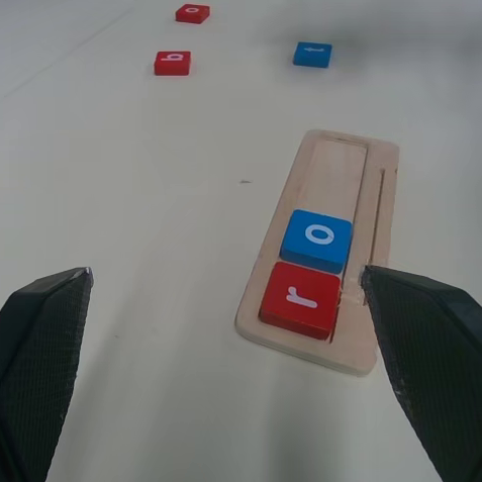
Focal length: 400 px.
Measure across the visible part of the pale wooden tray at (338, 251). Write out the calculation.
Actual size ≈ 5.7 cm
Endpoints: (265, 238), (386, 261)
Size in pixels = √((386 - 265)² + (261 - 238)²) = 123 px
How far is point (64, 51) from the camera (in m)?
0.38
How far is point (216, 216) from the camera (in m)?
0.22
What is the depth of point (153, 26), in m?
0.42
